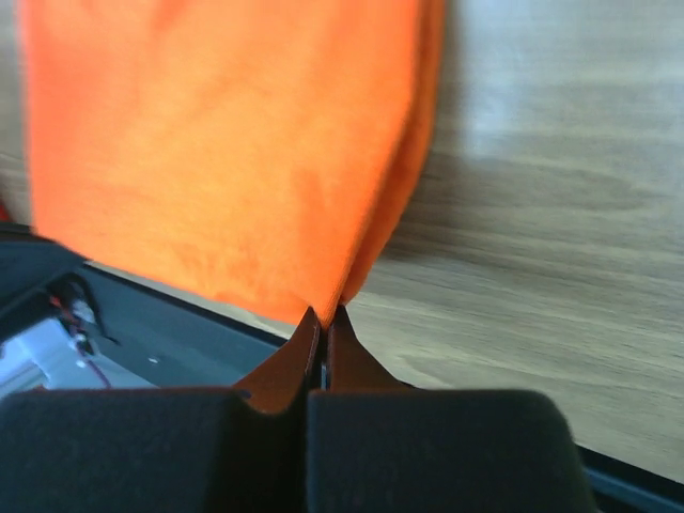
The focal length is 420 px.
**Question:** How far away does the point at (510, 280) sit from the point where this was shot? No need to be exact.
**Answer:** 157 millimeters

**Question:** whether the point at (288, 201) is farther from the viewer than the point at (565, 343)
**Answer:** yes

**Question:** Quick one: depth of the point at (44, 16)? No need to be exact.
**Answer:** 215 millimeters

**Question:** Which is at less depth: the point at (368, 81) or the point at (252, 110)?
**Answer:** the point at (368, 81)

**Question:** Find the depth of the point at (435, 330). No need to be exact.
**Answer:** 189 millimeters

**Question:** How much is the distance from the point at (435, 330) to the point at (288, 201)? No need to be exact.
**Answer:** 87 millimeters

